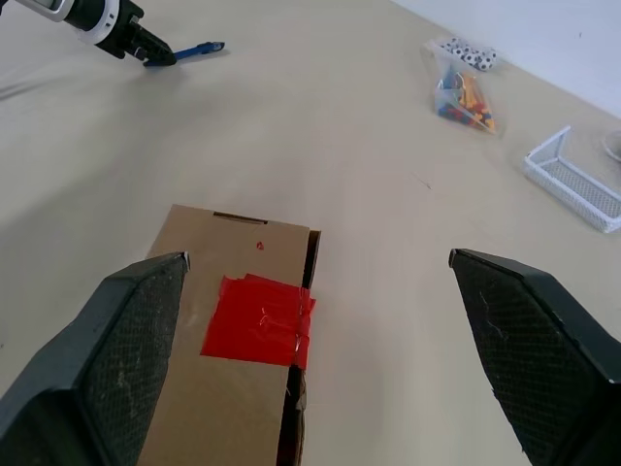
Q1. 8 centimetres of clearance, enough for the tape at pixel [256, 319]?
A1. yep

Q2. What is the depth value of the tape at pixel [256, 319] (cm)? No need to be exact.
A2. 19

